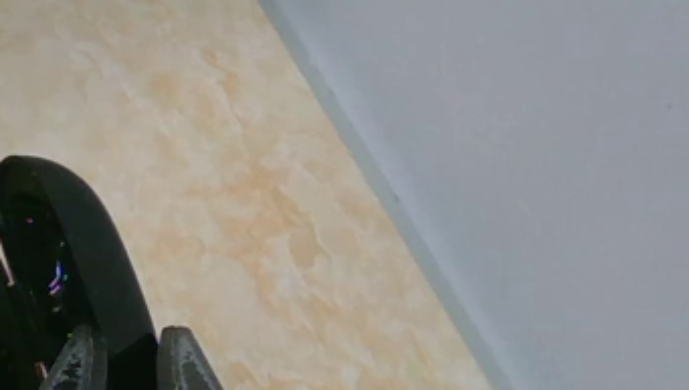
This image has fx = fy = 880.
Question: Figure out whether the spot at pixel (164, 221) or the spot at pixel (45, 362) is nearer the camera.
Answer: Closer: the spot at pixel (45, 362)

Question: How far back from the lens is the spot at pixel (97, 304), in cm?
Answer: Somewhere near 13.4 cm.

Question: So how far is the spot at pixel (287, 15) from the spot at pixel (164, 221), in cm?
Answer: Just about 21.7 cm.

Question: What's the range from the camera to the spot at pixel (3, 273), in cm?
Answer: Somewhere near 14.1 cm.

